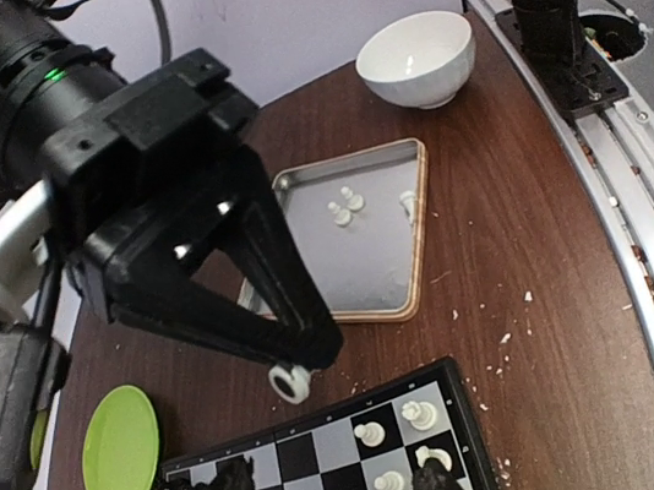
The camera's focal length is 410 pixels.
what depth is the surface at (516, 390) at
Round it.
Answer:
23 cm
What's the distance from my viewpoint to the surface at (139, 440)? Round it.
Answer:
37 cm
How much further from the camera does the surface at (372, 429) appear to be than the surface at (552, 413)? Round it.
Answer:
4 cm
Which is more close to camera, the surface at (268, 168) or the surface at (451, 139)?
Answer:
The surface at (451, 139)
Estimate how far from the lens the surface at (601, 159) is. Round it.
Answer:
27 cm
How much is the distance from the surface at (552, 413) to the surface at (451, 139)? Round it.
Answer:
25 cm
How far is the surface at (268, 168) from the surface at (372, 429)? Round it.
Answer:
34 cm
